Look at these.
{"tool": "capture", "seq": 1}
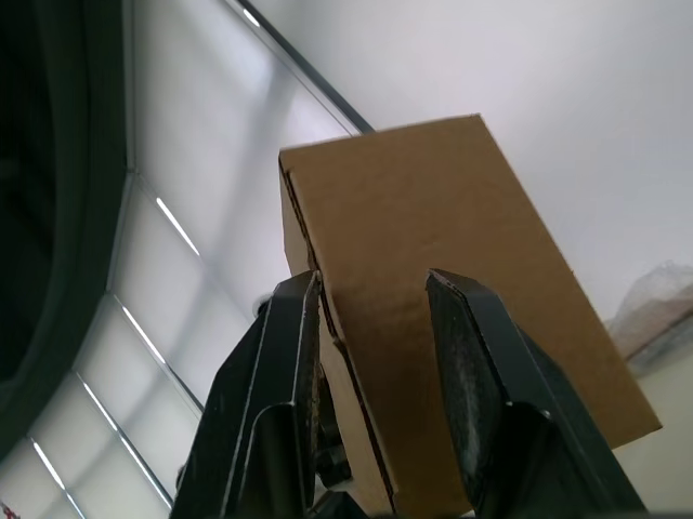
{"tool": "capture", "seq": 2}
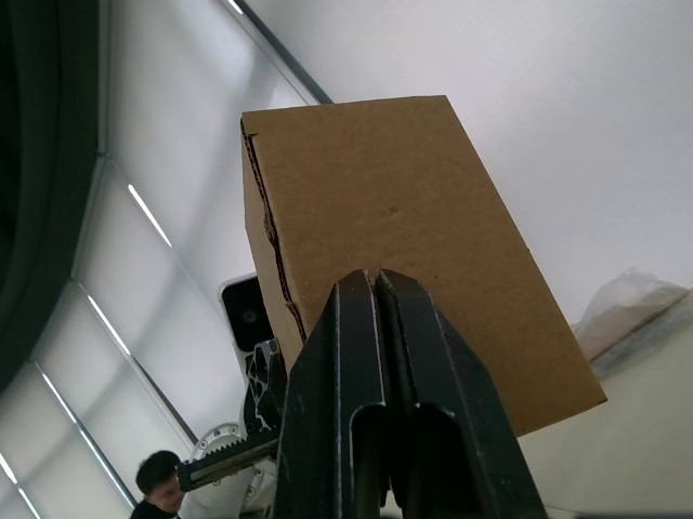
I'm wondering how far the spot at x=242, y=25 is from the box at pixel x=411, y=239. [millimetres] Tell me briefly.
Around 1104 mm, point to point.
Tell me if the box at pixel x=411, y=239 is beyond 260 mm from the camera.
no
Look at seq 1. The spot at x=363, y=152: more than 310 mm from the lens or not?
no
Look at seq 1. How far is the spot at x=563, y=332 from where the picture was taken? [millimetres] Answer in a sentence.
The depth is 113 mm.
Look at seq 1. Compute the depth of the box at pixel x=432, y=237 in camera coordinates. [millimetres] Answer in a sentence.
The box at pixel x=432, y=237 sits about 118 mm away.
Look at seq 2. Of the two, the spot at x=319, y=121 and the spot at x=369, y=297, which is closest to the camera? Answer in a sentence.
That would be the spot at x=369, y=297.
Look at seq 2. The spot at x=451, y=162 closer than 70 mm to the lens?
no
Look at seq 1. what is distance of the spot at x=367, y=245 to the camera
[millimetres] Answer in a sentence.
It's about 115 mm away.
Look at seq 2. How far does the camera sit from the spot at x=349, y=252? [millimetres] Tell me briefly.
111 mm or so.
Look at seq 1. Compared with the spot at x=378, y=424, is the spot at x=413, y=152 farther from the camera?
yes
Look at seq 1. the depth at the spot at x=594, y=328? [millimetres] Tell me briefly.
114 mm, roughly.
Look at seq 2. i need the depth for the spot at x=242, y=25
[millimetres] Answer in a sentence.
The camera is 1027 mm from the spot at x=242, y=25.
